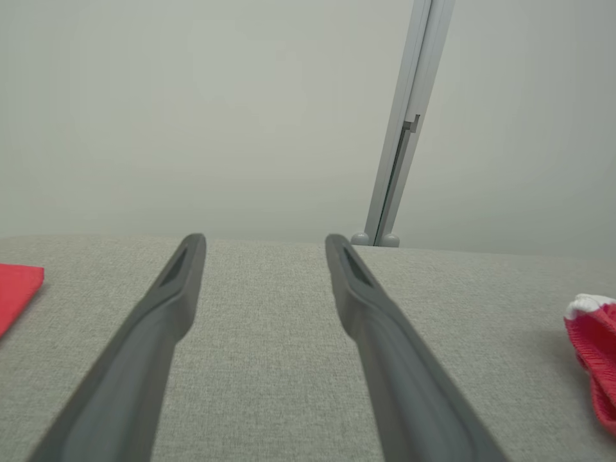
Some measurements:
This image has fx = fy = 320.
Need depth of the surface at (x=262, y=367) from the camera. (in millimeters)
approximately 225 mm
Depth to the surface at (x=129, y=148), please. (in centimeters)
approximately 59.6 cm
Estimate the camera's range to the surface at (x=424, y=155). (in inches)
approximately 26.3 in
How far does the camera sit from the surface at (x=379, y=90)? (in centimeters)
approximately 59.8 cm
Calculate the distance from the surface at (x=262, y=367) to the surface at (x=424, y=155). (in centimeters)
approximately 57.9 cm
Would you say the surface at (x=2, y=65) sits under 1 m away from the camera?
yes
